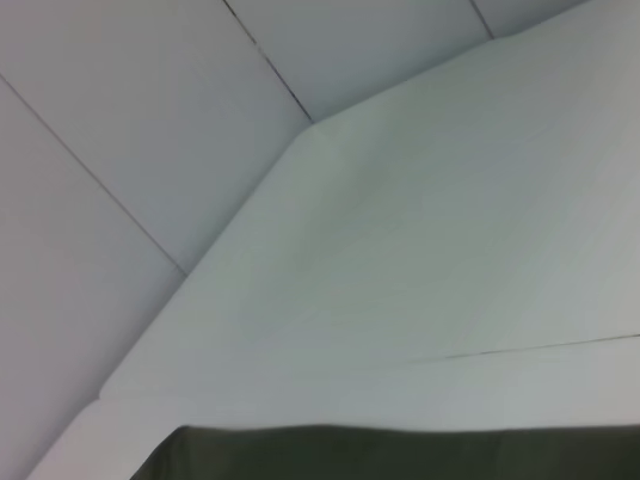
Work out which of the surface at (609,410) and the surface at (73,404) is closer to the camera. The surface at (609,410).
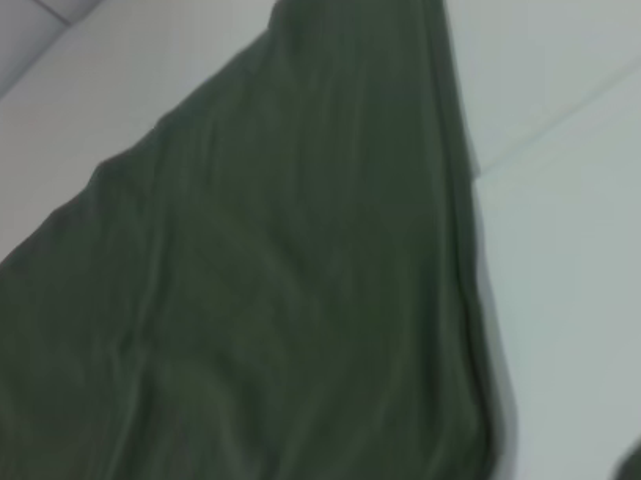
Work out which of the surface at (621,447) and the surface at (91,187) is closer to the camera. The surface at (621,447).
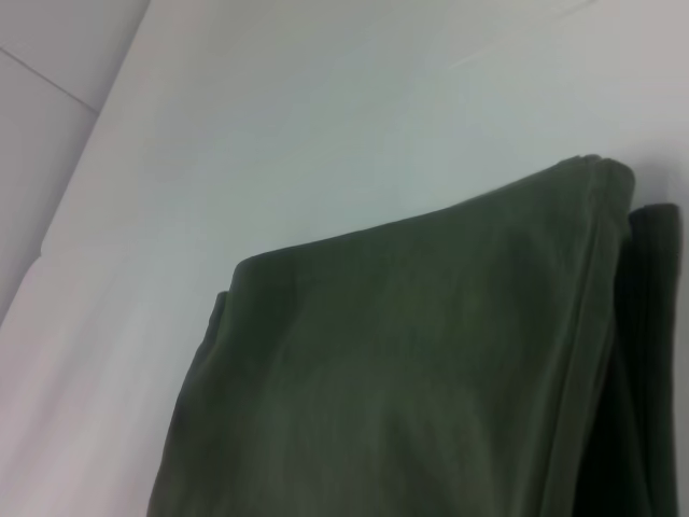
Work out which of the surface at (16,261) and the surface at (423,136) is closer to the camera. The surface at (423,136).
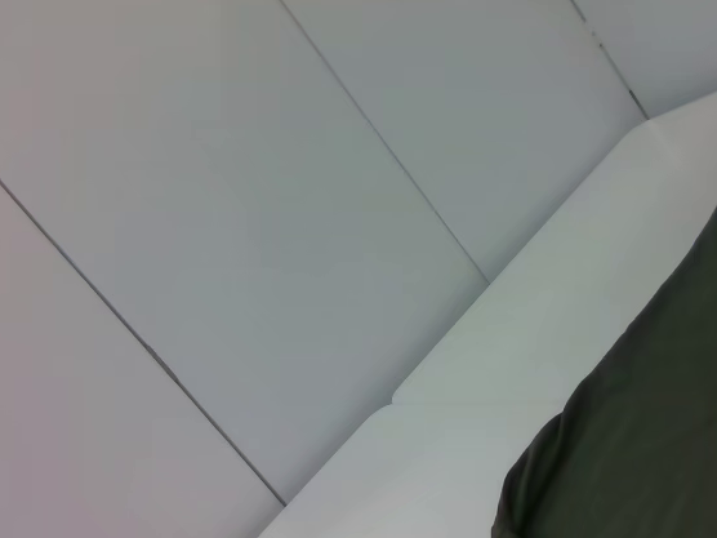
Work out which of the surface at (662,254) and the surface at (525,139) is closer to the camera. The surface at (662,254).
